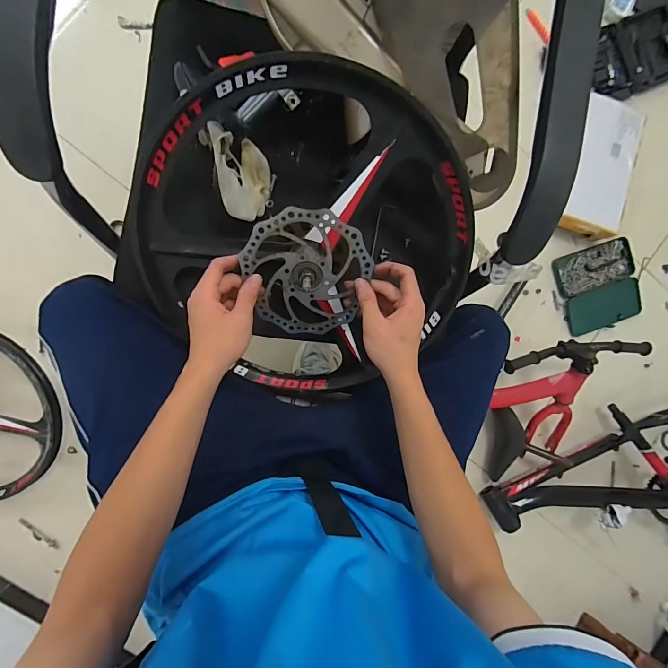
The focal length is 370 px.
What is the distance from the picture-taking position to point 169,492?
36.0cm

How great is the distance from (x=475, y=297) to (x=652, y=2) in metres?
1.044

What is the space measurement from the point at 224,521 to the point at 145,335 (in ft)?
0.877

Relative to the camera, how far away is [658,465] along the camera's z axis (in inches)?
39.35

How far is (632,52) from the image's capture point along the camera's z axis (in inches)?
44.22

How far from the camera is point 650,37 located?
1.117 m

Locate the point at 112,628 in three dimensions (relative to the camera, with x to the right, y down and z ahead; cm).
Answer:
(-17.8, 23.8, 28.6)

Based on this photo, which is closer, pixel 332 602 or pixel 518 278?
pixel 332 602

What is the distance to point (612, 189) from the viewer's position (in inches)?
40.75

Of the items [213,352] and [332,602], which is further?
[213,352]

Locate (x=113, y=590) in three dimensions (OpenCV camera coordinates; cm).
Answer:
(-18.4, 21.5, 29.9)

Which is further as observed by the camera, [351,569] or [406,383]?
[406,383]

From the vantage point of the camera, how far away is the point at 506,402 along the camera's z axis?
3.286 feet

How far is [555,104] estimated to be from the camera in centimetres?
37.3

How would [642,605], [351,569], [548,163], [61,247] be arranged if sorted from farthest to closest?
[642,605] → [61,247] → [548,163] → [351,569]

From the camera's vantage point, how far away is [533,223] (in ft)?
1.296

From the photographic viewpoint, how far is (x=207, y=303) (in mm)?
398

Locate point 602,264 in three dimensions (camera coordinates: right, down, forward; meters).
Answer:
(0.807, -0.203, 1.105)

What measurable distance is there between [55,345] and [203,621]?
0.379m

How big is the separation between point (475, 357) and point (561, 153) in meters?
0.295

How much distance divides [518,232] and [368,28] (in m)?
0.273

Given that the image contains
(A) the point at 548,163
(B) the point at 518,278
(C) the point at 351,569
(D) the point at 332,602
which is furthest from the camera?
(B) the point at 518,278

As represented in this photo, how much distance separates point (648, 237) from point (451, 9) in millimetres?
1168
